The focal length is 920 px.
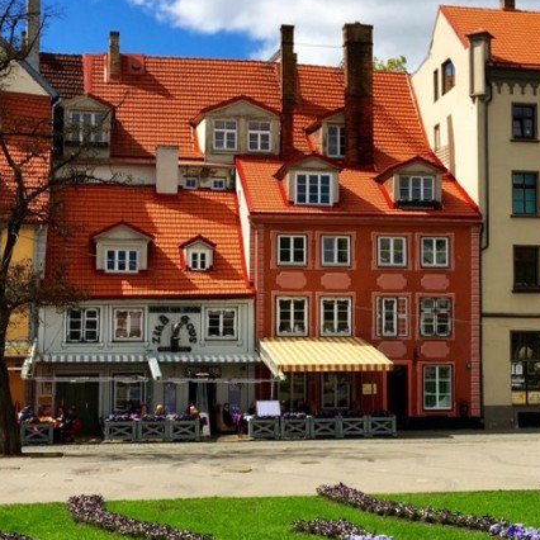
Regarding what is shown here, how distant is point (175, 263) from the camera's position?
131 ft

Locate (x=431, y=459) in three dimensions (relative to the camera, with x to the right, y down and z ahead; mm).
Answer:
(4837, 5687, 27765)

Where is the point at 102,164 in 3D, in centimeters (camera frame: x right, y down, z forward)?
(-781, -492, 4225)

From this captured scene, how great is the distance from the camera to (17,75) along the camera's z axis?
138 feet

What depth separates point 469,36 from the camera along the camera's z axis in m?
42.4

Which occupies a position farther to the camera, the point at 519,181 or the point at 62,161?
the point at 519,181

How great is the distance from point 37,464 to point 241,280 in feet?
52.5

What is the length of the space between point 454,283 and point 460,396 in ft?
16.5

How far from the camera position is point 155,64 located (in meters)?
49.0

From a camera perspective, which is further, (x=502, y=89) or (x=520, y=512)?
(x=502, y=89)

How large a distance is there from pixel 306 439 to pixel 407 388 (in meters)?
6.99

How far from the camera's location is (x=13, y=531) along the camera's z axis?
15597mm

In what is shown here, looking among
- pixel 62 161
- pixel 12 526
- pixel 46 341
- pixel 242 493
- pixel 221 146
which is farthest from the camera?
pixel 221 146

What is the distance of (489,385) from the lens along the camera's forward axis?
1637 inches

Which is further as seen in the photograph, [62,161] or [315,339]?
[315,339]

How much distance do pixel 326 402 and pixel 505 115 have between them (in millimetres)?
15583

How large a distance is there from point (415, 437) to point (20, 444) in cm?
1554

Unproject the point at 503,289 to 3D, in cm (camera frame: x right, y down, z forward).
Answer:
(1059, 89, 4221)

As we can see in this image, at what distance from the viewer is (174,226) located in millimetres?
41521

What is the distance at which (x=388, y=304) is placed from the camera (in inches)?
1618

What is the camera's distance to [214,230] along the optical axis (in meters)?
41.9

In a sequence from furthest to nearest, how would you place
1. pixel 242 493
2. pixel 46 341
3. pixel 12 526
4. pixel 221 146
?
pixel 221 146 > pixel 46 341 > pixel 242 493 > pixel 12 526

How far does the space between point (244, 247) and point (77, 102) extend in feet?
35.8
